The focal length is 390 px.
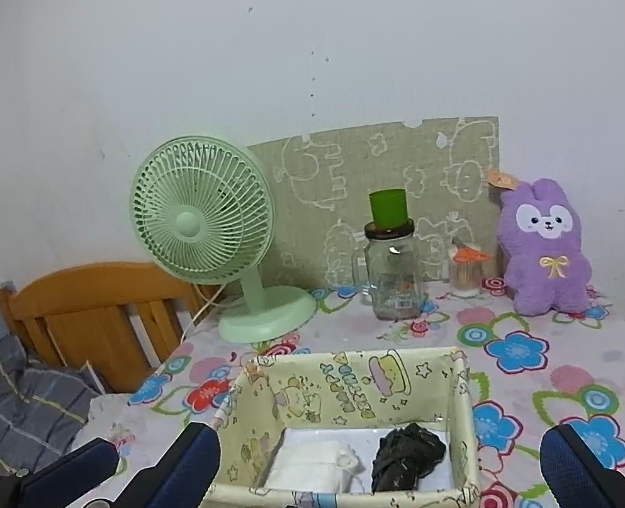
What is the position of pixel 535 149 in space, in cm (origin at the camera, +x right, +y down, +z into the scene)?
(35.7, -18.8, 55.1)

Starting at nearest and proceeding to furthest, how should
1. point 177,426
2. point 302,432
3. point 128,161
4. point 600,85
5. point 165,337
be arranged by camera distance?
point 302,432, point 177,426, point 600,85, point 128,161, point 165,337

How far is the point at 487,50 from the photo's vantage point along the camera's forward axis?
520mm

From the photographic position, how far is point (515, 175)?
22.65 inches

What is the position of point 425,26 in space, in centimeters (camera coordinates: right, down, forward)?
(16.1, -37.8, 53.5)

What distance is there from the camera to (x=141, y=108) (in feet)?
2.342

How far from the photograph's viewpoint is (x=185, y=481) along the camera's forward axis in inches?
3.36

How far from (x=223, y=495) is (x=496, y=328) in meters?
0.418

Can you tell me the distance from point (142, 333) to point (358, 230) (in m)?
0.616

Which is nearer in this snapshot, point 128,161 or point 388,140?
point 388,140

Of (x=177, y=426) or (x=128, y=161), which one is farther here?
(x=128, y=161)

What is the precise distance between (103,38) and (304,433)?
876mm

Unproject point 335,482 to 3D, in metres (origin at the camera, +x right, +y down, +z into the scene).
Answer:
(0.013, 0.180, 0.270)

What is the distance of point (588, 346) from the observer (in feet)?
1.282

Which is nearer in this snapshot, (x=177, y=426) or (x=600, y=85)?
(x=177, y=426)

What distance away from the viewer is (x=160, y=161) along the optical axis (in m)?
0.486

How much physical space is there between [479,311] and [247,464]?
404mm

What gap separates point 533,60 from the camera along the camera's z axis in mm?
501

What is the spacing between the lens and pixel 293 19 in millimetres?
585

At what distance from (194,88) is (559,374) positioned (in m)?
0.750

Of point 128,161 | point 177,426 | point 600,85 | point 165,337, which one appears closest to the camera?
point 177,426

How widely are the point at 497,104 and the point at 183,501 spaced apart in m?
0.647

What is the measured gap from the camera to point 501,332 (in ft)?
1.540
